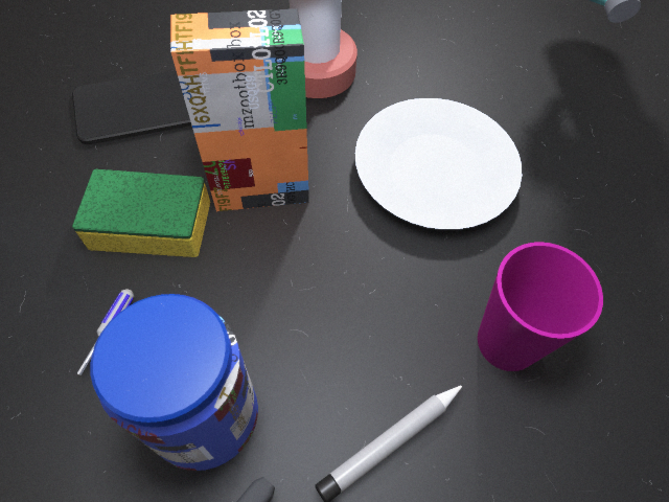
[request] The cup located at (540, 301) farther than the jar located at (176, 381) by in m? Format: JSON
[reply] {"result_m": 0.136}
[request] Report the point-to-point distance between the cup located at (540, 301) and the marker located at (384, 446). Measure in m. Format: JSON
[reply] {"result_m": 0.169}
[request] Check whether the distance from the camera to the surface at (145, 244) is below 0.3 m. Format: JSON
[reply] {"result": false}
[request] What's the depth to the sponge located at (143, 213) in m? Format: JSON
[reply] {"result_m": 0.474}
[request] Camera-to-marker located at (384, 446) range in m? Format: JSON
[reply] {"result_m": 0.402}
